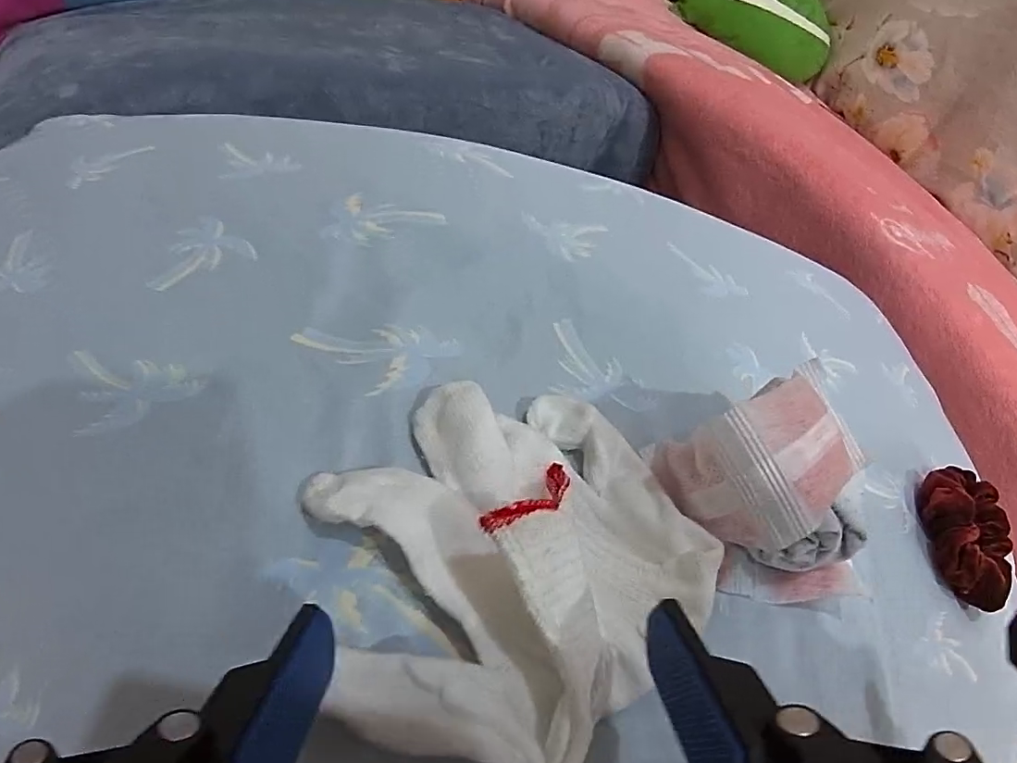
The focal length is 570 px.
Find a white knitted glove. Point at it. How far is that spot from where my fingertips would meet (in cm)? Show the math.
Where the fingertips would meet: at (492, 610), depth ≈ 13.1 cm
White knitted glove: at (527, 559), depth ≈ 13.5 cm
Ahead = object depth - fingertip depth = 13.5 - 13.1 = 0.4 cm
Right of the fingertips ≈ 0.9 cm
Down from the fingertips ≈ -1.1 cm
Distance = sqrt(ahead^2 + right^2 + down^2) = sqrt(0.4^2 + 0.9^2 + (-1.1)^2) = 1.5 cm
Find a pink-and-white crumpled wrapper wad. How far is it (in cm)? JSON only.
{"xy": [768, 477], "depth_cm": 13.6}
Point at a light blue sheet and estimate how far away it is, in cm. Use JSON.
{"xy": [109, 318], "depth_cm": 16.9}
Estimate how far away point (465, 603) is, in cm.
14.0
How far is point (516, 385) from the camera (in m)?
0.20
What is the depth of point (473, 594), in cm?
14.1
